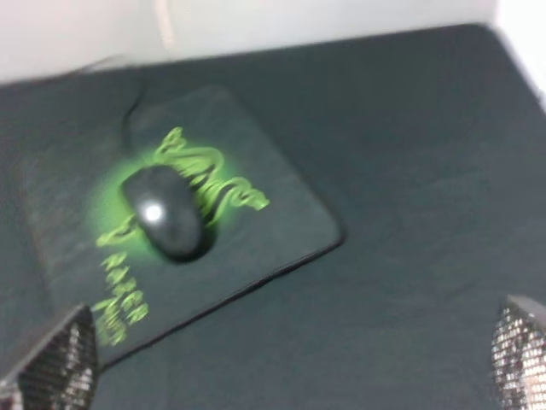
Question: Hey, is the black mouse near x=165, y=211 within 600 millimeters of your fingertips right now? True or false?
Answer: True.

